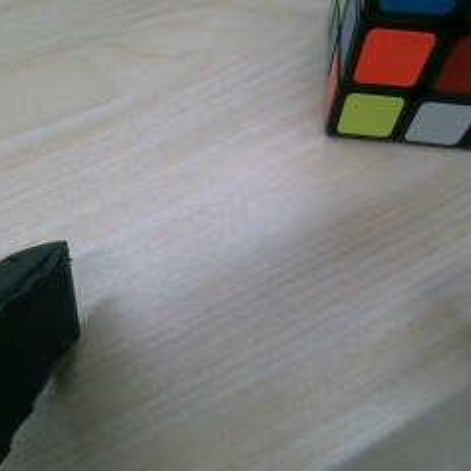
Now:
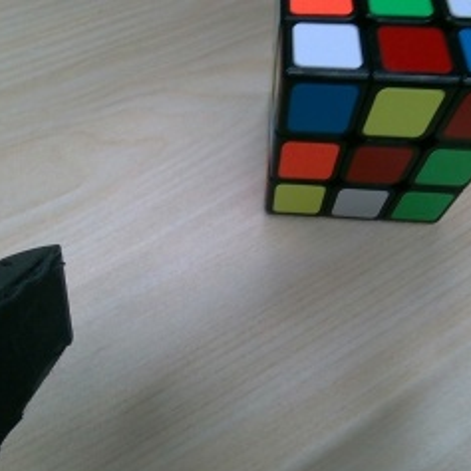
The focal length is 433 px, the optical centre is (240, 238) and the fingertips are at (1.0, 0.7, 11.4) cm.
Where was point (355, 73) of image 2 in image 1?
out of view
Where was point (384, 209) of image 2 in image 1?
[468, 133]
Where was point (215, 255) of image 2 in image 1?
[268, 178]
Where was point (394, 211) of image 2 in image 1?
out of view
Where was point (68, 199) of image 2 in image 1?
[100, 113]
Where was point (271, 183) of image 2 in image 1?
[339, 94]
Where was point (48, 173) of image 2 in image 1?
[78, 85]
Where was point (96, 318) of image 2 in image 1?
[130, 241]
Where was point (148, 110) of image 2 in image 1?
[191, 23]
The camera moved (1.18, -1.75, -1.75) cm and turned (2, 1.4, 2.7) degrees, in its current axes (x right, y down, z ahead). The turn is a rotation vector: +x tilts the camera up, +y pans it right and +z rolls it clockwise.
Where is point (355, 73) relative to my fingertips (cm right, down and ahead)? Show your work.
Match in image 1: out of view, so can't triangulate
Depth ~ 9.1 cm
Right of the camera = (x - centre x) * depth / focal length = (355 - 240) * 9.1 / 433 = 2.4 cm
Down from the camera = (y - centre y) * depth / focal length = (73 - 238) * 9.1 / 433 = -3.5 cm
Offset = (right, down, depth) - fingertips = (2.4, -3.5, 9.1) - (1.0, 0.7, 11.4) = (1.4, -4.2, -2.3) cm
If I closed now, would that point be between the fingertips? no
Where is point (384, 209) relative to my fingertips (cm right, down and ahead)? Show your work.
Match in image 1: (468, 133)
Lens distortion: small
Without the rotation = (468, 133) rotated by (-2, -1.4, -2.7) degrees = (448, 140)
Disparity in y = 140 - 209 = -69 px
Pixels from centre = 140 - 238 = -98 px
Depth = (focal length * move down - pixels from centre * move ahead) / disparity = (433 * (-1.75) - (-98) * (-1.75)) / (-69) = (-757.75 - 171.5) / (-69) = -929.25 / (-69) = 13.5 cm
Right of the camera = (x - centre x) * depth / focal length = (384 - 240) * 13.5 / 433 = 4.5 cm
Down from the camera = (y - centre y) * depth / focal length = (209 - 238) * 13.5 / 433 = -0.9 cm
Offset = (right, down, depth) - fingertips = (4.5, -0.9, 13.5) - (1.0, 0.7, 11.4) = (3.5, -1.6, 2.1) cm
If I closed now, would that point be between the fingertips? no
